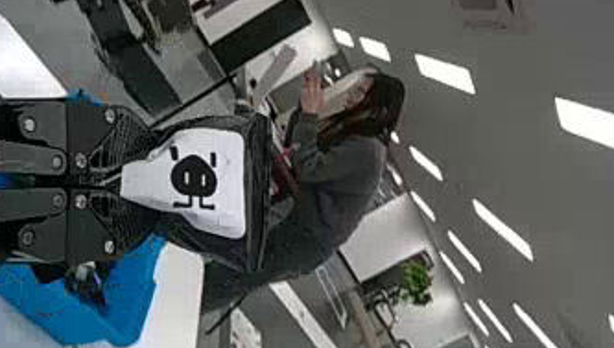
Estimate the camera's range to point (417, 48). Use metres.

4.602 m.

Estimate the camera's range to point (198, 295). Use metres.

0.749 m.

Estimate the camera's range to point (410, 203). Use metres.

8.045 m.

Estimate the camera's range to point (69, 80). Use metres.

2.372 m.

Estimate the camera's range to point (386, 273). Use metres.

7.927 m.

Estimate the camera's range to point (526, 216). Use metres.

4.320 m.

